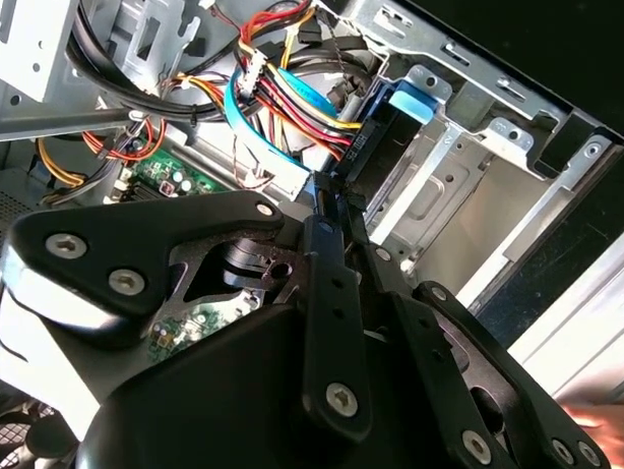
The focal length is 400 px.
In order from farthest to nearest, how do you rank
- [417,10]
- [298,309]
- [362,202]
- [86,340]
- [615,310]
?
1. [615,310]
2. [362,202]
3. [417,10]
4. [298,309]
5. [86,340]

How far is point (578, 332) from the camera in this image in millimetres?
336

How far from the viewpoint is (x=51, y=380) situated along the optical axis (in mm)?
70

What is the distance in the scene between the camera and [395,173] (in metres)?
0.17

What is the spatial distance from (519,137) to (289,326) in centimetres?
11.7

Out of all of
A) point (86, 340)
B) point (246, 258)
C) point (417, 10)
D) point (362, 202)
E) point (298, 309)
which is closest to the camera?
point (86, 340)

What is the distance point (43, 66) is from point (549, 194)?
209 mm

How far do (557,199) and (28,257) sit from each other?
0.16 m

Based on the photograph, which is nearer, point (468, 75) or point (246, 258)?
point (246, 258)

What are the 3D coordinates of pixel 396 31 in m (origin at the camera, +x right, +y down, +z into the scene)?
(0.029, -0.069, 0.135)

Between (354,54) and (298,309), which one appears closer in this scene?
(298,309)

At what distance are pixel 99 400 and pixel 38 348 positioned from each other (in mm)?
19

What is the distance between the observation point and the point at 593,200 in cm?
13.7

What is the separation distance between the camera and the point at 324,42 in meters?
0.24

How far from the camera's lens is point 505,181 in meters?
0.24

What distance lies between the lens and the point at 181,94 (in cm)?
32.6

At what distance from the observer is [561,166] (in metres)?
0.14

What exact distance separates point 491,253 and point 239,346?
11.8cm

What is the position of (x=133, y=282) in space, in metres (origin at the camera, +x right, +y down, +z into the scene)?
(-0.032, 0.009, 0.071)

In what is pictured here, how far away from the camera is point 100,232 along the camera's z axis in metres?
0.08

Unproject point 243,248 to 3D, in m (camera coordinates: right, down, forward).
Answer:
(-0.018, 0.004, 0.108)

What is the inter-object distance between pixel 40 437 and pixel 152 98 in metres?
0.28

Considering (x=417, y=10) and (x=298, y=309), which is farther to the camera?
(x=417, y=10)
